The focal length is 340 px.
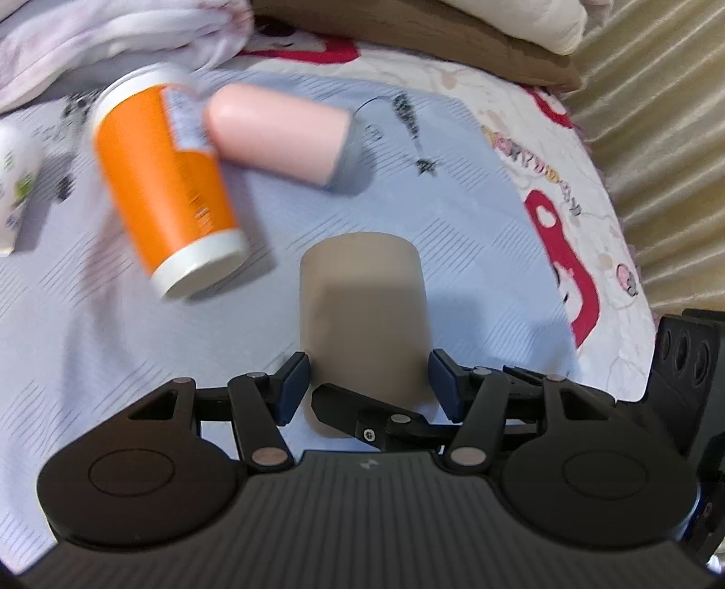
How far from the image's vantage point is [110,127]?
0.140m

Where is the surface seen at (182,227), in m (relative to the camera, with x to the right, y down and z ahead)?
(-0.093, -0.026, 0.151)

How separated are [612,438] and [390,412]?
0.238 ft

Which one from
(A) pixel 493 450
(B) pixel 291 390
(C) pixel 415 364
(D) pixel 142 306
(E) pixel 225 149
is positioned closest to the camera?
(A) pixel 493 450

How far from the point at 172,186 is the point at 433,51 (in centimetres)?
45.3

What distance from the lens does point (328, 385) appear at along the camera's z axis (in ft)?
0.423

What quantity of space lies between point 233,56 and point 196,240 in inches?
10.35

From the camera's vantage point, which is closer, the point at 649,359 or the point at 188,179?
the point at 188,179

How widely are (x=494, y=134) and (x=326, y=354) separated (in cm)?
43.7

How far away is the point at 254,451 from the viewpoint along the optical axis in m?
0.061

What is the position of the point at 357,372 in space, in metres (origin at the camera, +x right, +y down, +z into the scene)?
(-0.004, 0.037, 0.133)

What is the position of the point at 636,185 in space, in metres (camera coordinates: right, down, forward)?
(0.732, -0.254, 0.675)

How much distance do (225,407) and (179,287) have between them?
0.096 metres

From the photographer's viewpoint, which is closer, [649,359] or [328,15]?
[328,15]

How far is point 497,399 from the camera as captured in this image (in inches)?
3.29

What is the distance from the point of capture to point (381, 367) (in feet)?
0.438

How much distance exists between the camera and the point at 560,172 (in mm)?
497

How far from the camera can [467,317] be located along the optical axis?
281 mm

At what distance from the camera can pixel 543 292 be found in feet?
1.092

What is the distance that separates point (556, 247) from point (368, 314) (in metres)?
0.398

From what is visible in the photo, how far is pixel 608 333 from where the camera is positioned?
0.419 metres

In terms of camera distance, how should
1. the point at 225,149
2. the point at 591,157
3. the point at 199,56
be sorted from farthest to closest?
1. the point at 591,157
2. the point at 199,56
3. the point at 225,149

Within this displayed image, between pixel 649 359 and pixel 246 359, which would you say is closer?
pixel 246 359
